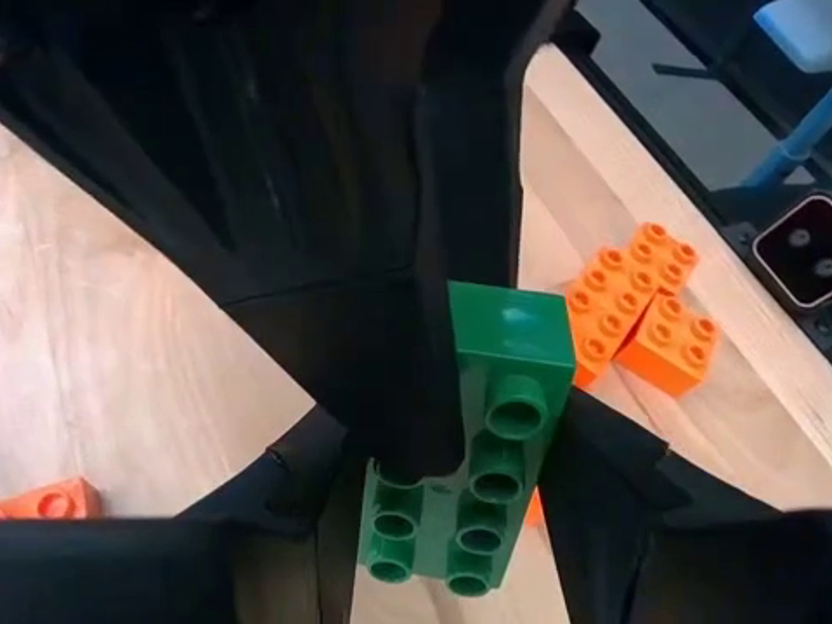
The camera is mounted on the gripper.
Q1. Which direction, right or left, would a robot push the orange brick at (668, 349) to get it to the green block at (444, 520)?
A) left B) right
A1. A)

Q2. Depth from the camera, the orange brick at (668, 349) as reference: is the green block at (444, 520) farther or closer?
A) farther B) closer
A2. B)

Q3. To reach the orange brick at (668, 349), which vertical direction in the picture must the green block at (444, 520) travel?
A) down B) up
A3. B)

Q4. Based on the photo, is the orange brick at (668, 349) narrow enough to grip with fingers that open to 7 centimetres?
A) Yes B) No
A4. A)

